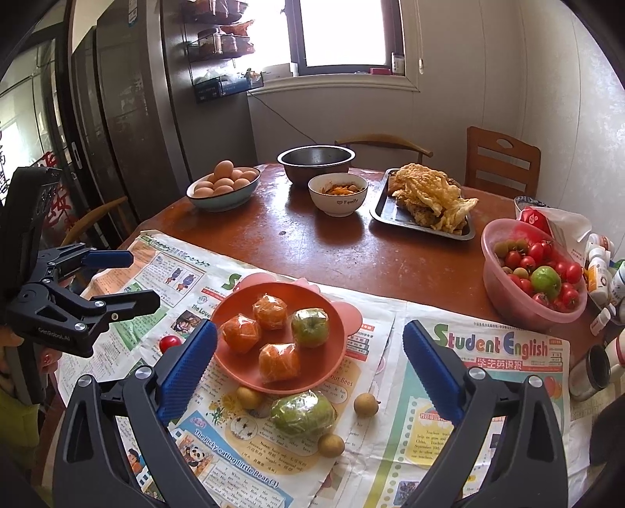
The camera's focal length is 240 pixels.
Find the distance between point <322, 91> and the camera.
(A) 216.0 centimetres (B) 100.6 centimetres
Answer:
(B)
Which one's nearer, point <411, 119> or point <375, 172>?
(A) point <411, 119> (B) point <375, 172>
Answer:
(B)
Could you estimate how far point <486, 116> is from the camera?
(A) 123.1 centimetres (B) 80.3 centimetres (C) 289.4 centimetres (D) 188.8 centimetres
Answer:
(B)
Camera-to-point <209, 287> range?
(A) 68.8 centimetres (B) 144.6 centimetres (C) 32.7 centimetres
Answer:
(C)
What is the depth value of point <167, 376>?
(A) 6.8 centimetres (B) 3.1 centimetres (C) 14.8 centimetres
Answer:
(A)
Looking at this photo, what's the depth of point <465, 261>?
(A) 58.7 centimetres (B) 33.3 centimetres
Answer:
(B)
What's the as-the-crow-flies distance from point <322, 91> to point <167, 376>?
(A) 236.0 centimetres (B) 428.8 centimetres (C) 779.2 centimetres (D) 129.9 centimetres
Answer:
(D)
